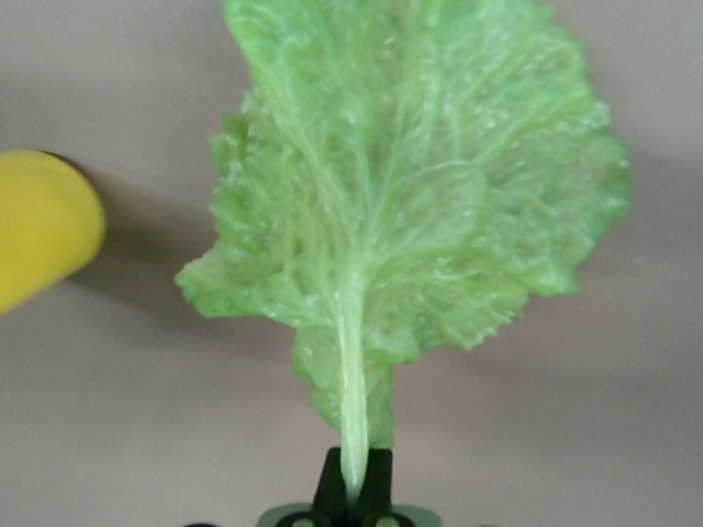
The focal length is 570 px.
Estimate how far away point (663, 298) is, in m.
0.217
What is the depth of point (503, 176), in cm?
14.9
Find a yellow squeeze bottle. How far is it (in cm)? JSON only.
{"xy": [14, 218], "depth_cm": 16.8}
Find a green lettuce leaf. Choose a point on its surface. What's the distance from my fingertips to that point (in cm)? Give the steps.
Where the fingertips would meet: at (362, 484), depth ≈ 16.4 cm
Green lettuce leaf: at (421, 163), depth ≈ 14.5 cm
Forward = object depth − fingertip depth = 14.5 − 16.4 = -1.9 cm
Right of the fingertips ≈ 1.6 cm
Down from the fingertips ≈ -8.8 cm
Total distance = √(forward² + right² + down²) = √((-1.9)² + 1.6² + (-8.8)²) = 9.1 cm
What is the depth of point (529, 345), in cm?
22.6
